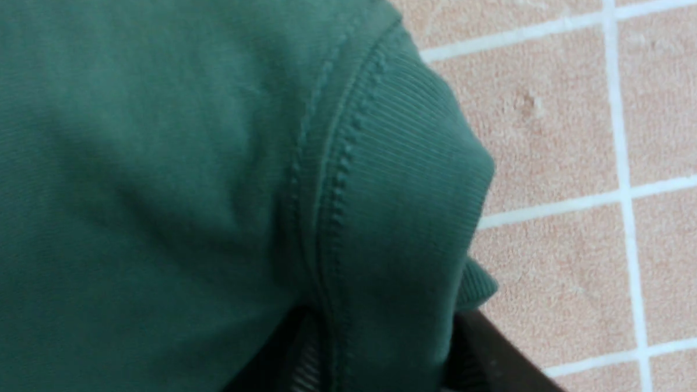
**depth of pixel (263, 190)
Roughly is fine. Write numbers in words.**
eleven centimetres

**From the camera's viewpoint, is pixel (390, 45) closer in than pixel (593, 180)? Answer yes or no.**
yes

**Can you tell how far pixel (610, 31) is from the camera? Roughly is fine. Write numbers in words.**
twelve centimetres

